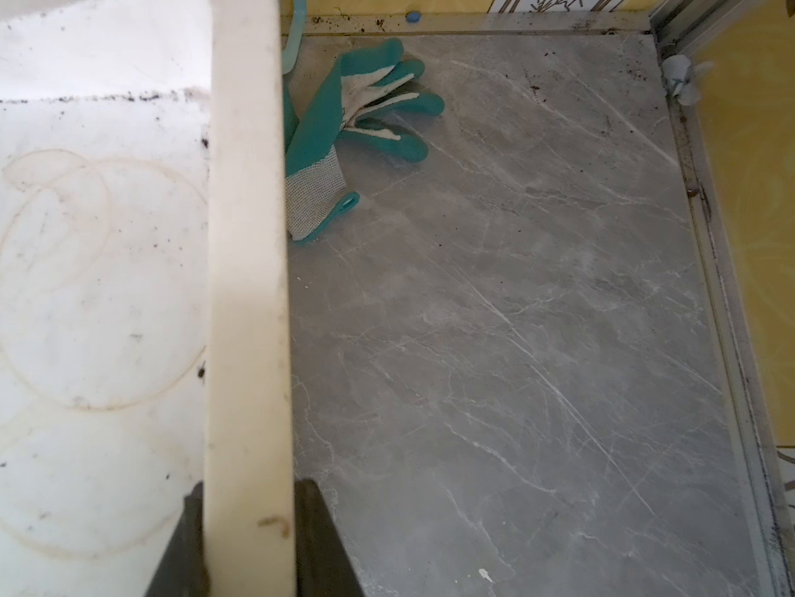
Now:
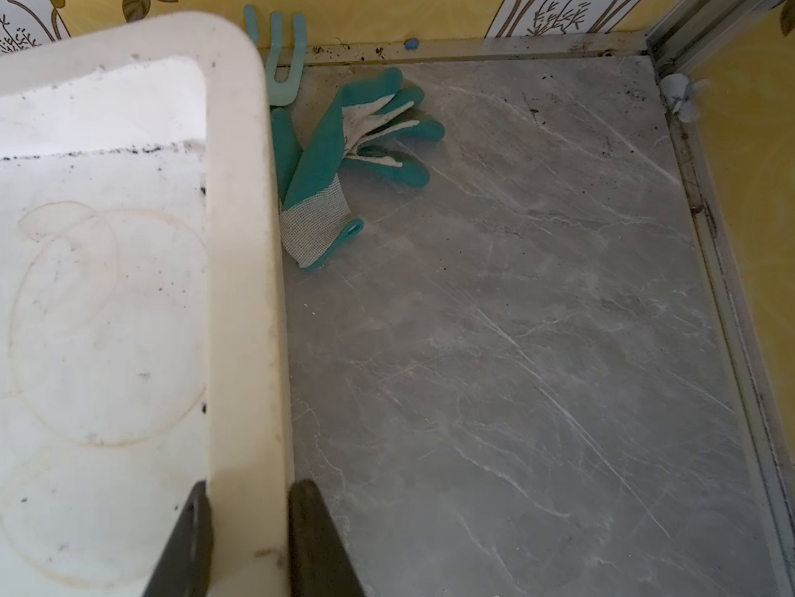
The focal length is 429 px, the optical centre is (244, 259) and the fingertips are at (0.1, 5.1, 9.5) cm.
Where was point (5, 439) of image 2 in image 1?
out of view
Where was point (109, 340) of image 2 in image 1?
[99, 298]
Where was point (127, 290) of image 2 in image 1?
[119, 246]
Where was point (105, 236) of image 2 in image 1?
[97, 187]
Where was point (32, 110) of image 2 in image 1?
[18, 43]
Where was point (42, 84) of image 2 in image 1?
[30, 12]
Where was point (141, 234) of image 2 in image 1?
[135, 187]
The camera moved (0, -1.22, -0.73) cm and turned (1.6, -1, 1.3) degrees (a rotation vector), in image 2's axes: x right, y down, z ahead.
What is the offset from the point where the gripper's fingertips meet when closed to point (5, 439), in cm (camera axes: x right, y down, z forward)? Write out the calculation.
In image 1: out of view, so can't triangulate
Depth by eye ≈ 12.6 cm
Right of the camera ≈ -7.1 cm
Down from the camera ≈ 4.9 cm
Offset = (right, down, depth) - fingertips = (-7.1, 4.9, 12.6) - (0.1, 5.1, 9.5) = (-7.2, -0.2, 3.1) cm
Between the fingers? no
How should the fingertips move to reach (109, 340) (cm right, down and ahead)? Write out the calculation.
In image 1: (99, 298)
Lens distortion: small, but non-square pixels can throw off triangulation
Depth by eye ≈ 12.9 cm
Right of the camera = (x - centre x) × depth / focal length = (109 - 244) × 12.9 / 429 = -4.1 cm
Down from the camera = (y - centre y) × depth / focal length = (340 - 259) × 12.9 / 429 = 2.4 cm
Offset = (right, down, depth) - fingertips = (-4.1, 2.4, 12.9) - (0.1, 5.1, 9.5) = (-4.2, -2.7, 3.4) cm
Between the fingers? no
